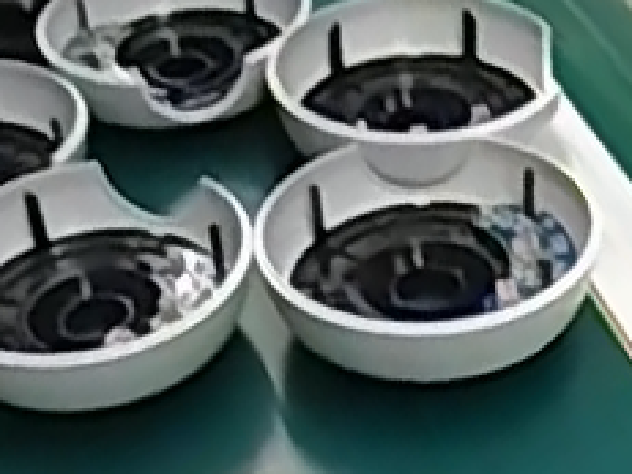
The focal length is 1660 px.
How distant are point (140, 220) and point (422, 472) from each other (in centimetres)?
15.8

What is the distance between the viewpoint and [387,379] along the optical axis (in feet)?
1.801

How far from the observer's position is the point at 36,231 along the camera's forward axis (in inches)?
24.59

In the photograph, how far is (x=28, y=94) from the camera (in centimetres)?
70.2

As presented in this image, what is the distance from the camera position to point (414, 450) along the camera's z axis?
1.795 ft

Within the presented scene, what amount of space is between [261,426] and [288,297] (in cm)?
5.0

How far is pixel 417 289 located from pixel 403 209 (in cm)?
4.0

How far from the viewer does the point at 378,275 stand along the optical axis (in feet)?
1.989

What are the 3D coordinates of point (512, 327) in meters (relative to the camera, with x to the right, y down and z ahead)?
(0.065, 0.030, 0.546)

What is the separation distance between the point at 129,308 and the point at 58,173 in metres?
0.071

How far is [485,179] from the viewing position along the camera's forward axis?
2.088 ft

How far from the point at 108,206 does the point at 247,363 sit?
91 mm

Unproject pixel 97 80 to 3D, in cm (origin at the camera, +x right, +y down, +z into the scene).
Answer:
(-9.3, -6.6, 70.2)

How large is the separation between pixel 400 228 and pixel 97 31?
0.202 meters

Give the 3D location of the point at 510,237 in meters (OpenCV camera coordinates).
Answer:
(0.070, 0.000, 0.601)

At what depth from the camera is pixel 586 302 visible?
0.558m

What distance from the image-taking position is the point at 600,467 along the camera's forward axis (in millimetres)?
522

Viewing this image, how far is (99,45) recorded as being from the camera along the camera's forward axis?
734mm
